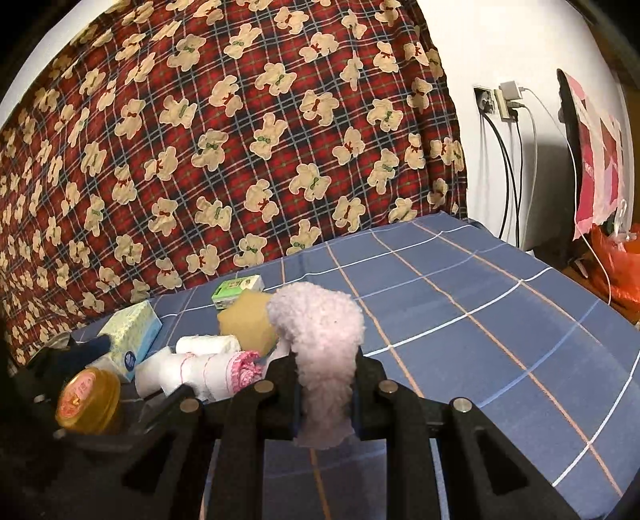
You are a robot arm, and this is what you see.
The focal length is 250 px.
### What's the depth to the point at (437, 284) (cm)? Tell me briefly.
The distance from the camera to the point at (437, 284) is 27.8 cm.

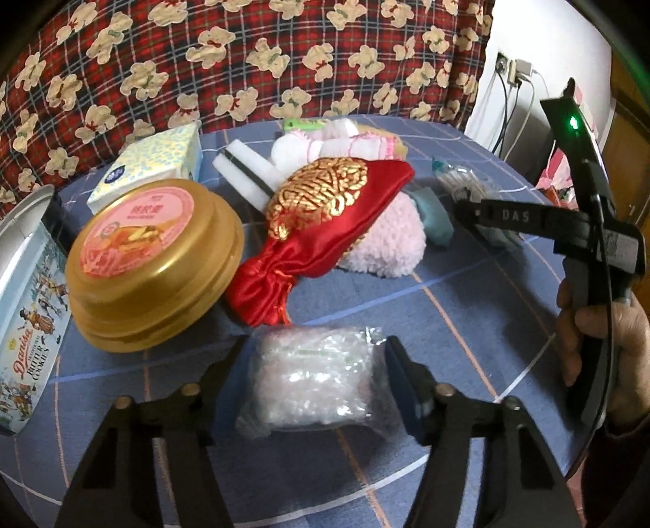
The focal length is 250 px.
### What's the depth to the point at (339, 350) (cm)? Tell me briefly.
The distance from the camera to the point at (339, 350) is 10.8 cm.

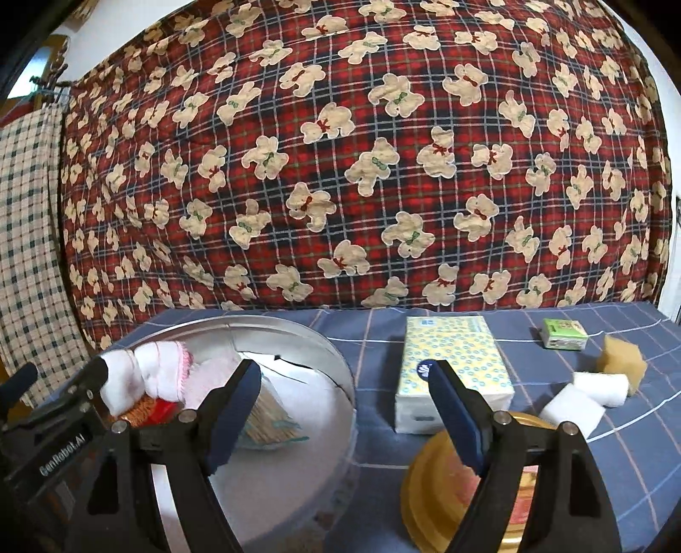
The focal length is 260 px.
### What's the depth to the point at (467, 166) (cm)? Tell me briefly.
The distance from the camera to the point at (467, 166) is 31.2 cm.

